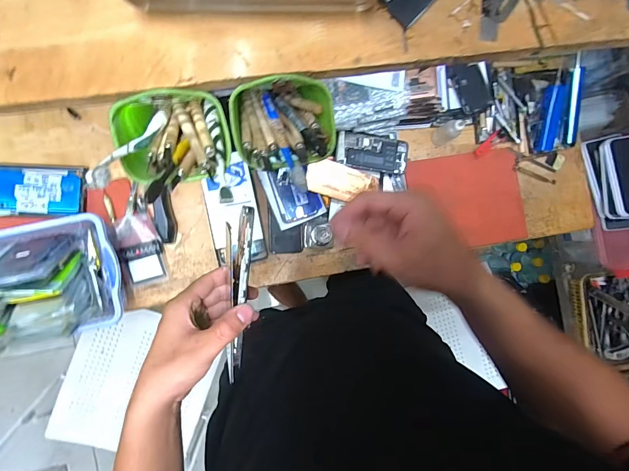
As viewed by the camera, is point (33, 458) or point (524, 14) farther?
point (33, 458)

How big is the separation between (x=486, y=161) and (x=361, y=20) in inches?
21.60

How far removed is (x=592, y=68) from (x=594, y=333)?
25.03 inches

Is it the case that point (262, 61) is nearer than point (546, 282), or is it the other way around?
point (262, 61)

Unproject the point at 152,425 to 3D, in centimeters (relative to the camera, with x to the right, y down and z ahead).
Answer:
(-14.9, 17.5, 31.5)

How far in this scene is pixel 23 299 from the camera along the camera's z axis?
0.568 meters

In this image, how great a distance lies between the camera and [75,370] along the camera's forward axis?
929mm

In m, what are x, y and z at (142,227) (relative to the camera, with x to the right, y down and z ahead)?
(-0.330, -0.015, 0.654)

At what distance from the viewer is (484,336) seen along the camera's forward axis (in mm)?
333

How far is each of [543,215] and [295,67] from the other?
2.272 feet

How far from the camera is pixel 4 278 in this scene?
21.52 inches

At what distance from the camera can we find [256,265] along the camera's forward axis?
69.7 cm

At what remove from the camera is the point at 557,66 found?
715mm

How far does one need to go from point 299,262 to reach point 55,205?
472mm

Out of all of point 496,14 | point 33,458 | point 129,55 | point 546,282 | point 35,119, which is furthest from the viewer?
point 33,458

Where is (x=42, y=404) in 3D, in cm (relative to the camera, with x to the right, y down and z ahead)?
(-71.7, 44.6, 90.1)

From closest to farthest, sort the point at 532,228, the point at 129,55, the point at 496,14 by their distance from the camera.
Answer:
the point at 129,55
the point at 496,14
the point at 532,228

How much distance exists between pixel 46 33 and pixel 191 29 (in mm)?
119

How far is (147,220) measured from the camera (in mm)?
665

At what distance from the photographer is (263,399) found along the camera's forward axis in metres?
0.449

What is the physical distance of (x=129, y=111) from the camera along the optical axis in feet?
1.160

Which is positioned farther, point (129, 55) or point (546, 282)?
point (546, 282)

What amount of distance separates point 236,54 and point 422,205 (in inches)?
8.41
